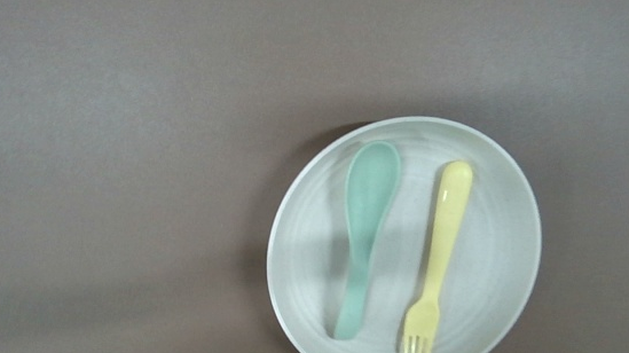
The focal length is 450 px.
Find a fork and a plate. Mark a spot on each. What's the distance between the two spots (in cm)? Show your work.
Fork: at (423, 316), depth ≈ 34.1 cm
Plate: at (494, 263), depth ≈ 34.4 cm
Gap in the image plane ≈ 6.9 cm
Depth gap = 34.4 − 34.1 = 0.3 cm
Straight-line distance = √(gap in the image plane² + depth gap²) = √(6.9² + 0.3²) = 6.9 cm
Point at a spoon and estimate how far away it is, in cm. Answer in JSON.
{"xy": [371, 180], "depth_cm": 29.8}
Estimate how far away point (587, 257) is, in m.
0.368
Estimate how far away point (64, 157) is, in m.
0.274
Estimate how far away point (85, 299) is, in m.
0.299
